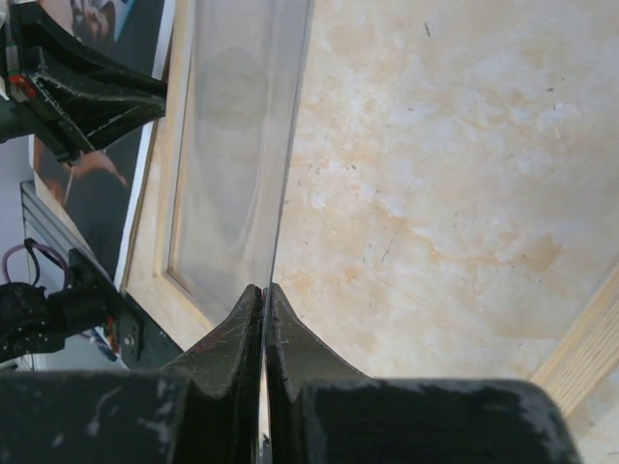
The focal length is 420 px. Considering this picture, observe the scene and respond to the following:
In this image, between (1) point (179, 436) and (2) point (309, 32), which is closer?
(1) point (179, 436)

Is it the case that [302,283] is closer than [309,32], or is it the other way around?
[309,32]

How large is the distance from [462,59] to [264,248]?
0.633 feet

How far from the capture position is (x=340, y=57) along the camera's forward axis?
25.4 centimetres

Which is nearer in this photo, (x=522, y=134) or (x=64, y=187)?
(x=522, y=134)

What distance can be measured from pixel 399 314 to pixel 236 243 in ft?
0.50

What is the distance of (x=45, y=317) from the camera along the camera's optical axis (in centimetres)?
46.5

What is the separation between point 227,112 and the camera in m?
0.33

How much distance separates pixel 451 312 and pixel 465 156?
8.9 cm

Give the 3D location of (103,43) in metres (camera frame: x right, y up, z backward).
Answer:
(-0.212, 0.194, -0.413)

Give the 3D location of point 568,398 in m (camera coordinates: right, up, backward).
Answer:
(0.130, -0.084, -0.219)

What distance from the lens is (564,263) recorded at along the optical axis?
0.21 metres

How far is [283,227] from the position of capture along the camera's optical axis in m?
0.32

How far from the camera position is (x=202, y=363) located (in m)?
0.08

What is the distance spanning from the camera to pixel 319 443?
0.03m

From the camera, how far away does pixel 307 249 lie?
30.7 centimetres

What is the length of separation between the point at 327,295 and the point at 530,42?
19.1 cm
